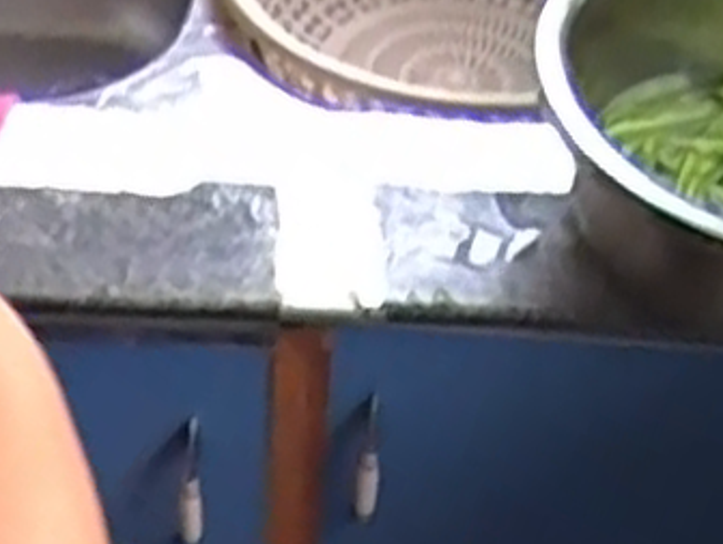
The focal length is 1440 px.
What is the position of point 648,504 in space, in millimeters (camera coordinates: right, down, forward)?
(168, 135, 850)

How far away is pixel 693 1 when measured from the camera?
0.810 m

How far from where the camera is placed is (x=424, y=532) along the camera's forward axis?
920mm

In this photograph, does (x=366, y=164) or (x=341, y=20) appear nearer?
(x=366, y=164)

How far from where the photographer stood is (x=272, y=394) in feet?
2.444

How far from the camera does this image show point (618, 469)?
841 mm

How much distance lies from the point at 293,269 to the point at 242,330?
47mm

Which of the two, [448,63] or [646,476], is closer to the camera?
[646,476]

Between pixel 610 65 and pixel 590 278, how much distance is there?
19.4 centimetres

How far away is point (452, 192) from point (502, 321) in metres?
0.078

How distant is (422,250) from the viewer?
69.0cm

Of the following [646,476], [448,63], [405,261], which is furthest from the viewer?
[448,63]

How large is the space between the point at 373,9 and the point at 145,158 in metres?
0.284

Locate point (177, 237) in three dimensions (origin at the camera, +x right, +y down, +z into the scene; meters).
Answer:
(-0.087, -0.016, 0.686)

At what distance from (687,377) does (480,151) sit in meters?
0.174

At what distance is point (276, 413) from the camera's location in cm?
75.2

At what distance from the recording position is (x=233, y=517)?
2.626 ft

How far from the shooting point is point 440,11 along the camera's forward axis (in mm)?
968

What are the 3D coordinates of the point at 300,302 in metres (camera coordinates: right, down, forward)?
(-0.028, 0.014, 0.671)

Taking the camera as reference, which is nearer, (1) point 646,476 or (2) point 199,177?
(2) point 199,177

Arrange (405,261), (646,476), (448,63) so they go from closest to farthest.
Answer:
(405,261) → (646,476) → (448,63)

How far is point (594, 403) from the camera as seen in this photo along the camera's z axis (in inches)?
32.09

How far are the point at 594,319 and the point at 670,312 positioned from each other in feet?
0.124
